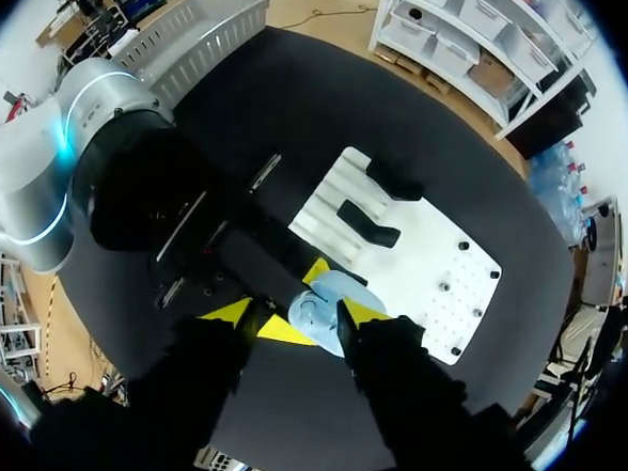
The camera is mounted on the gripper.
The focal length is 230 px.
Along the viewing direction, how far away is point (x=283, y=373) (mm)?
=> 233
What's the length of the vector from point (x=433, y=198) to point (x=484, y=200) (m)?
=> 0.102
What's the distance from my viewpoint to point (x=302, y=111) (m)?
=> 0.272
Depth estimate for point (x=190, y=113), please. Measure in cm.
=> 26.6
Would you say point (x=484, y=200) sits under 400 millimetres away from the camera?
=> Yes
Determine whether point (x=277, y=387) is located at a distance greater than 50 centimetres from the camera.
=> No
